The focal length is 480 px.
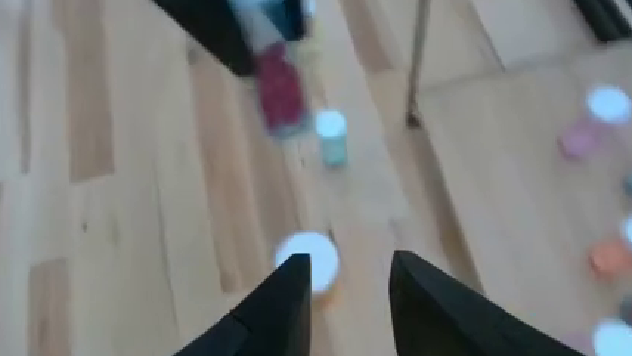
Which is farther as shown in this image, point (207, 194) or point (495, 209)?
point (207, 194)

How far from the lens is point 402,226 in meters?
0.415

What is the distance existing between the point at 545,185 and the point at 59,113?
18.73 inches

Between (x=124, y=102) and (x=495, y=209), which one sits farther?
(x=124, y=102)

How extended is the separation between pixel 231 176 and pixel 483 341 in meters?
0.402

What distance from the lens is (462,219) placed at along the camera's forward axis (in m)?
0.367

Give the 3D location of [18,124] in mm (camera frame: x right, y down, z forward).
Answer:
(-319, -57, 505)

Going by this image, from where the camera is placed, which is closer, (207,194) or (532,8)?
(207,194)

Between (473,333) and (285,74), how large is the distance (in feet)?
0.449

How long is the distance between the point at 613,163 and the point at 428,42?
20.9 centimetres

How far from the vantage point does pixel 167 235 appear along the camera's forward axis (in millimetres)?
435

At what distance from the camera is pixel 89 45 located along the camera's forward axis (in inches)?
21.32

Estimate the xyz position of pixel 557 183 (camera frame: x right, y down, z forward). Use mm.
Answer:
(185, 5, 370)

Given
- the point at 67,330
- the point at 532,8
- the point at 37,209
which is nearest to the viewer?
the point at 67,330

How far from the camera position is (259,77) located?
0.183m

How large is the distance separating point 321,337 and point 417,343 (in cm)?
31.6

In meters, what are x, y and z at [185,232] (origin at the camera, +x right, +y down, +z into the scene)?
(-0.119, 0.050, 0.434)

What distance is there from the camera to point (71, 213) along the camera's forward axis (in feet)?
1.488

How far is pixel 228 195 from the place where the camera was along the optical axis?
0.445 meters

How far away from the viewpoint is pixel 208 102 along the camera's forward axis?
1.608ft

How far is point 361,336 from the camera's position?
381 millimetres

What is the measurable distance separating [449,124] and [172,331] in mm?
290

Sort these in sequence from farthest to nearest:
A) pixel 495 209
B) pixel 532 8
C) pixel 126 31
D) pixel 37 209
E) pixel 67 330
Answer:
pixel 126 31
pixel 532 8
pixel 37 209
pixel 67 330
pixel 495 209
